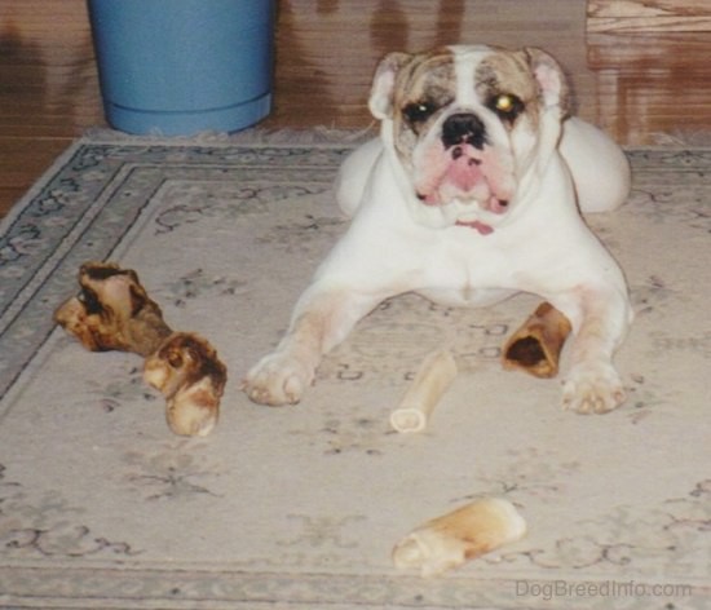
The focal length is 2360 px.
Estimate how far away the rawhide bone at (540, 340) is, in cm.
360.3
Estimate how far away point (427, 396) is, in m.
3.396
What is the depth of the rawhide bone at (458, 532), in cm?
283.7
